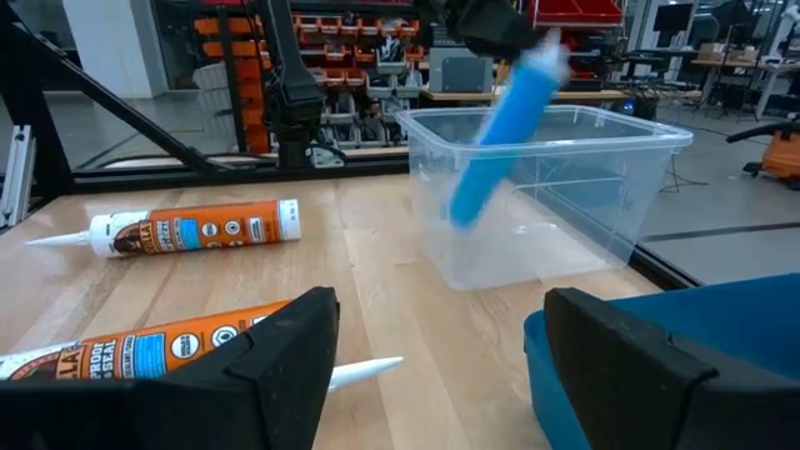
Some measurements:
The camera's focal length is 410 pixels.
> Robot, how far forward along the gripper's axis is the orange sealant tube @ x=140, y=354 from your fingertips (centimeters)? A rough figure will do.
12 cm
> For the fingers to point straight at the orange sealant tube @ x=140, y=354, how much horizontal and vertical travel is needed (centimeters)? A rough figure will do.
Left: 18 cm, down: 11 cm
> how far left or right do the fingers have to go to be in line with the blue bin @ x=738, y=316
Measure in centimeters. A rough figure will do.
Right: 23 cm
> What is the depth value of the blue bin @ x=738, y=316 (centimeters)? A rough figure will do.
28 cm
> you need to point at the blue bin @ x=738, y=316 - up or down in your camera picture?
Down
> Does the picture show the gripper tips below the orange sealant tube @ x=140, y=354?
No
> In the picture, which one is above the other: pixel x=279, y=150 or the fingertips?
Pixel x=279, y=150
